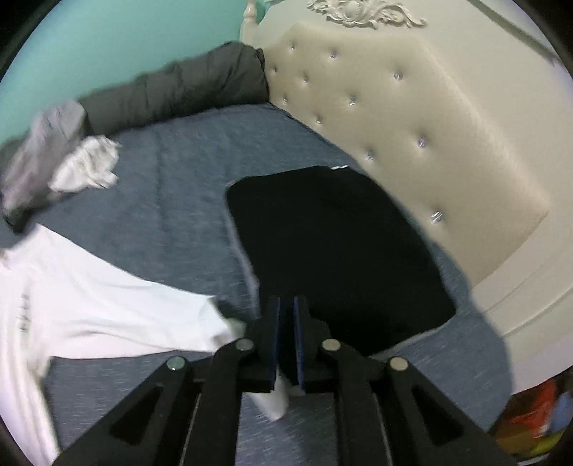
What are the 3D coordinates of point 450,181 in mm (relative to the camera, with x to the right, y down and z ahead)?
(274, -106, 285)

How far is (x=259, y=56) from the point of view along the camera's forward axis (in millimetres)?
561

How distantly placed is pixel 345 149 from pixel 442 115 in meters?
0.256

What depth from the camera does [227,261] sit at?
1.044ft

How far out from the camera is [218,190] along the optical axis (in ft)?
1.350

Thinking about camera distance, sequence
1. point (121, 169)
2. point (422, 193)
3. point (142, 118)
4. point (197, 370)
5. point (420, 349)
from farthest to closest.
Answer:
point (142, 118) → point (121, 169) → point (422, 193) → point (420, 349) → point (197, 370)

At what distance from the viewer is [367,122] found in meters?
0.387

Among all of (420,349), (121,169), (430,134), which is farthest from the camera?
(121,169)

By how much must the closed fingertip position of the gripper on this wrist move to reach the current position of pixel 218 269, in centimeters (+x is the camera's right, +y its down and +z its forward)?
(-10.1, -0.1, 18.0)

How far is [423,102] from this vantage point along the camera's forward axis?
26.5cm

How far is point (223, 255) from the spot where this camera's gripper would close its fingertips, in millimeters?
219

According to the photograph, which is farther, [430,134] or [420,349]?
[430,134]

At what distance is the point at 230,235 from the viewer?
0.348 m

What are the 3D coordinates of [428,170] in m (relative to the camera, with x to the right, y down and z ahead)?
(0.250, -0.130, 0.316)

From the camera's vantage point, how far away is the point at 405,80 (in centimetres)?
27.0

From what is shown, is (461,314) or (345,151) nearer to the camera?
(461,314)

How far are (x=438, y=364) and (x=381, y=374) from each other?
0.273 m

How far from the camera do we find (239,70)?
0.557 meters

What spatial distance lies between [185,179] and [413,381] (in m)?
0.490

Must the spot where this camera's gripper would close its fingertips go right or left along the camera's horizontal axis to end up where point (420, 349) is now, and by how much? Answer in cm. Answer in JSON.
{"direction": "right", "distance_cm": 18.5}

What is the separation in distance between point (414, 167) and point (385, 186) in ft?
0.277

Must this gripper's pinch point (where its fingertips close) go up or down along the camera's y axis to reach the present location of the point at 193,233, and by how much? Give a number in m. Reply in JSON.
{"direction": "up", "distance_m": 0.055}

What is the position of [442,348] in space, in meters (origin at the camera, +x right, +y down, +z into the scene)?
(0.232, 0.155, 0.240)

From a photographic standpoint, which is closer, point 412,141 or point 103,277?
point 103,277

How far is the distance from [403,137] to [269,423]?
487mm

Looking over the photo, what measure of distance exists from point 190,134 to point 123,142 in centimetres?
24.3

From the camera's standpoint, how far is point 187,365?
0.220 ft
